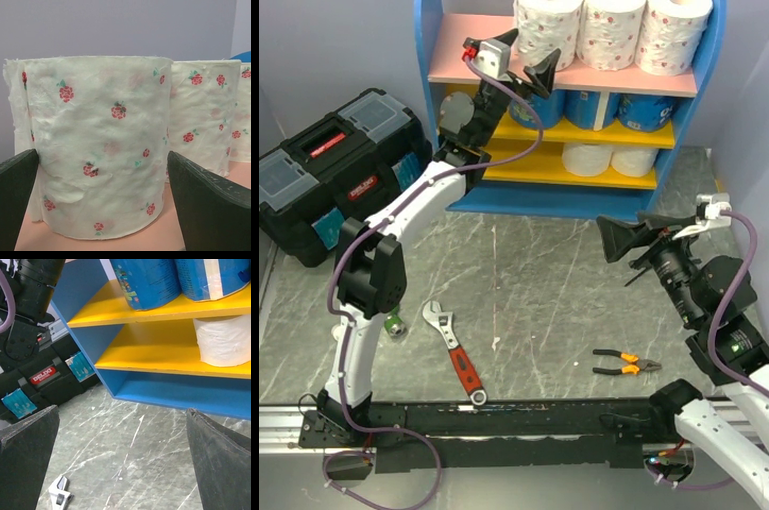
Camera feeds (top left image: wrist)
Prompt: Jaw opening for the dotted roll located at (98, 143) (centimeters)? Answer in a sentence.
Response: To grasp the dotted roll located at (98, 143), the gripper must open about 11 centimeters.

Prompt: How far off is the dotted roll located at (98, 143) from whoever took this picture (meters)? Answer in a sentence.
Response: The camera sees the dotted roll located at (98, 143) at a depth of 0.13 meters.

